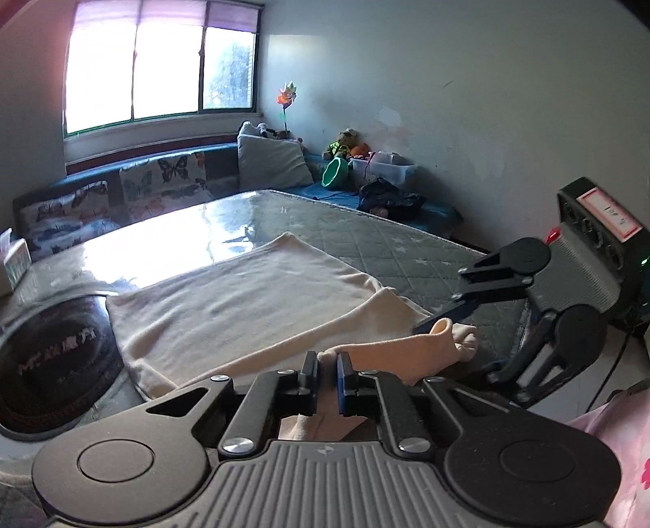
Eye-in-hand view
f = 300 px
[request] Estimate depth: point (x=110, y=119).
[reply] 1831 mm
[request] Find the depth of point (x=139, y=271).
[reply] 376 mm
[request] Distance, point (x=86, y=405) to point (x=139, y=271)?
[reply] 241 mm
